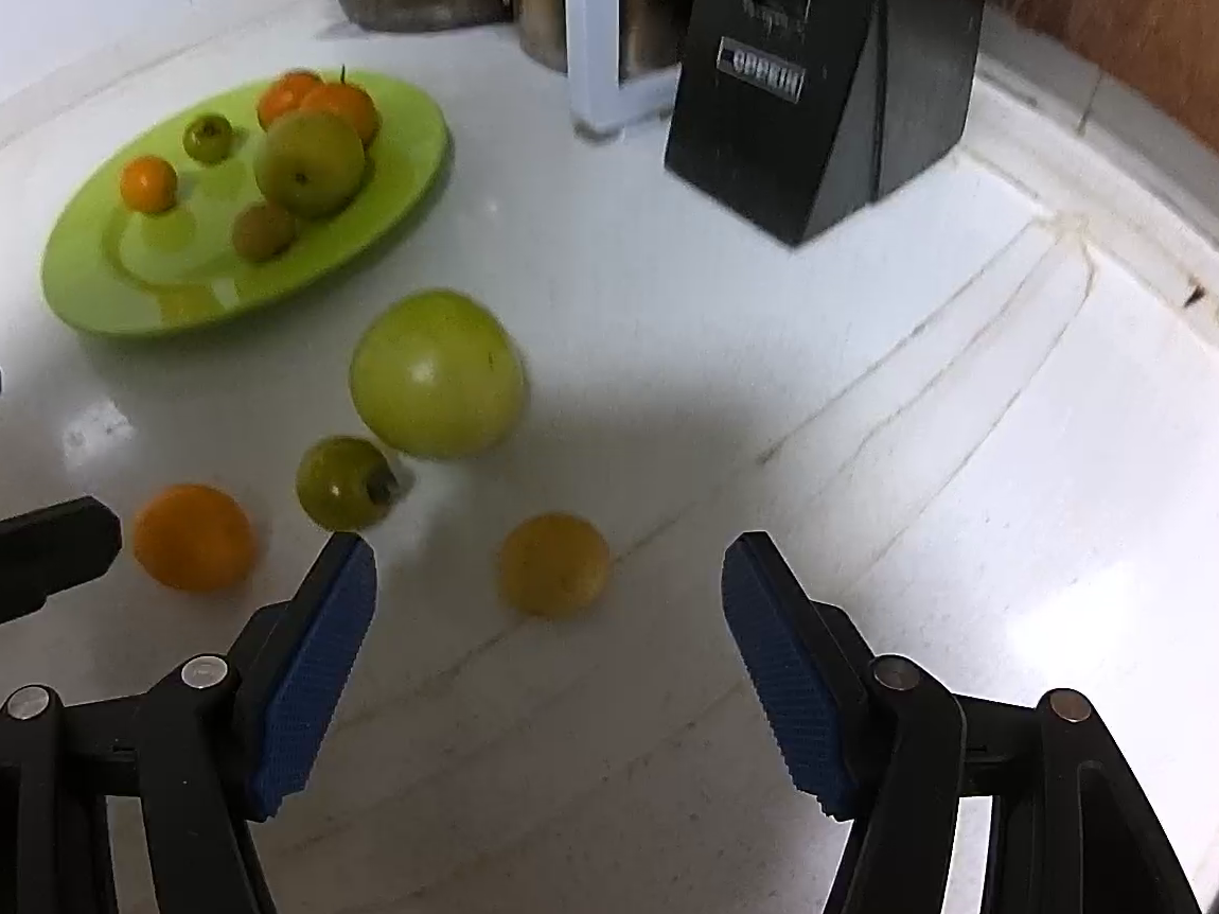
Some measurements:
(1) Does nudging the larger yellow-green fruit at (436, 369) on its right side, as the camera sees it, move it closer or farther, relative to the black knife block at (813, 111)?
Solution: farther
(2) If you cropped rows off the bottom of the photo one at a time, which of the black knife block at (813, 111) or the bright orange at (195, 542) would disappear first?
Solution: the bright orange
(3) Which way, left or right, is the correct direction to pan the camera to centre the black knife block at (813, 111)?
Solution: right
